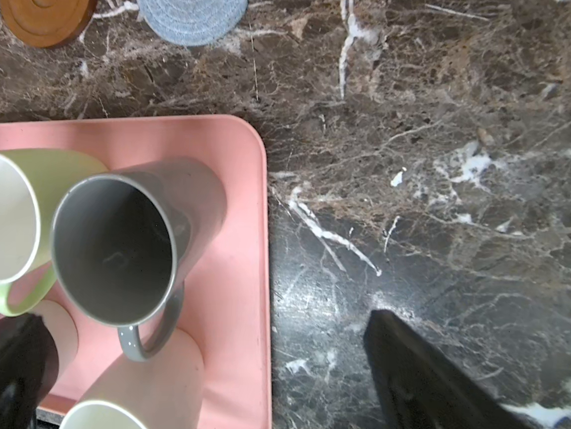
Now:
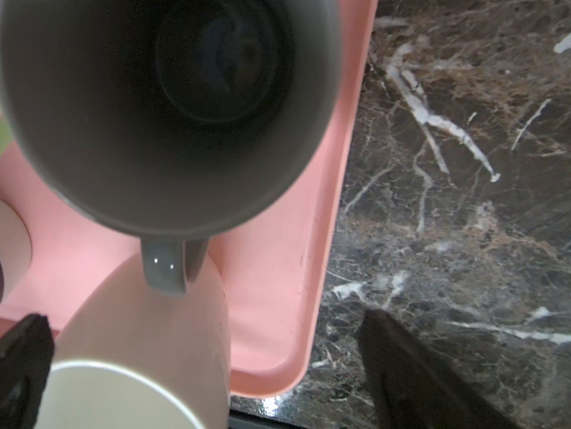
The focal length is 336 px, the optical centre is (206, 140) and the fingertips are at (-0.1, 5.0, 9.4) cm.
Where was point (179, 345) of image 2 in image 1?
[156, 400]
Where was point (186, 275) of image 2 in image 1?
[147, 347]
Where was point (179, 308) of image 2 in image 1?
[157, 375]
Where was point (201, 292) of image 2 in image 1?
[172, 364]
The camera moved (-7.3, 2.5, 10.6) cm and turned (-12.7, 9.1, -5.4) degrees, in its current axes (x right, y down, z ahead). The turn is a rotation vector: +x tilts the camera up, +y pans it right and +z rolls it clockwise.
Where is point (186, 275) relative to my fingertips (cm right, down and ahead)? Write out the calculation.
Match in image 1: (147, 347)
Lens distortion: small
With the camera's turn undone = (147, 347) rotated by (12.7, -9.1, 5.4) degrees = (84, 253)
Parallax in x = 84 - 186 = -102 px
Pixels from centre = 84 - 206 = -122 px
Depth = (focal length × move right - pixels from centre × move ahead) / parallax = (336 × (-7.3) - (-122) × 10.6) / (-102) = (-2452.8 - (-1293.2)) / (-102) = -1159.6 / (-102) = 11.4 cm
Right of the camera ≈ -0.7 cm
Down from the camera ≈ 4.3 cm
From the fingertips = (right, down, depth) - fingertips = (-0.7, 4.3, 11.4) - (-0.1, 5.0, 9.4) = (-0.6, -0.7, 2.0) cm
Between the fingers? no
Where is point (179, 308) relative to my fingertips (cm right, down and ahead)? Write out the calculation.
Match in image 1: (157, 375)
Lens distortion: small
With the camera's turn undone = (157, 375) rotated by (12.7, -9.1, 5.4) degrees = (93, 277)
Parallax in x = 93 - 179 = -86 px
Pixels from centre = 93 - 206 = -113 px
Depth = (focal length × move right - pixels from centre × move ahead) / parallax = (336 × (-7.3) - (-113) × 10.6) / (-86) = (-2452.8 - (-1197.8)) / (-86) = -1255 / (-86) = 14.6 cm
Right of the camera ≈ -1.2 cm
Down from the camera ≈ 6.8 cm
From the fingertips = (right, down, depth) - fingertips = (-1.2, 6.8, 14.6) - (-0.1, 5.0, 9.4) = (-1.1, 1.8, 5.2) cm
Between the fingers? no
